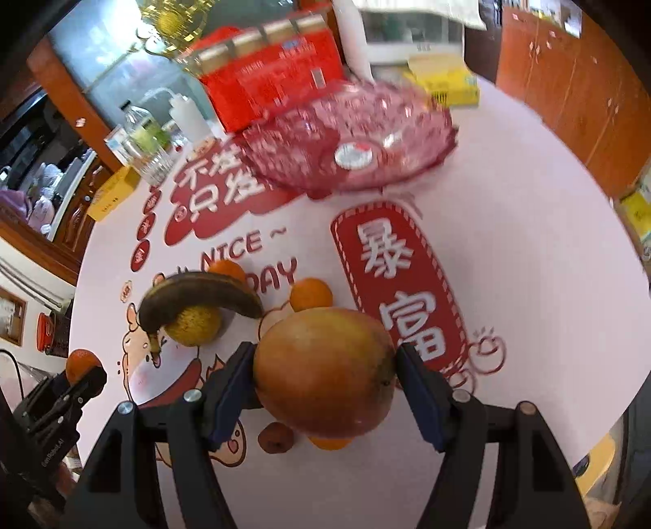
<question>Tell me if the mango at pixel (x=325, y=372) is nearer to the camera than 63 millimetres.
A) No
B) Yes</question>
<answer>A)</answer>
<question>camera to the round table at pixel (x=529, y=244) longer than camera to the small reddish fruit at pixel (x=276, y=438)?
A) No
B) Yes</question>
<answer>B)</answer>
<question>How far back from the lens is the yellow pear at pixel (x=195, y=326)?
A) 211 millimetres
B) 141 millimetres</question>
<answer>A)</answer>
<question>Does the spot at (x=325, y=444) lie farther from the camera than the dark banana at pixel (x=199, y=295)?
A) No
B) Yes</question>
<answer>A)</answer>
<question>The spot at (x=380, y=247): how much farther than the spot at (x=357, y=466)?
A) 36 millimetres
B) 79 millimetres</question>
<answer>B)</answer>
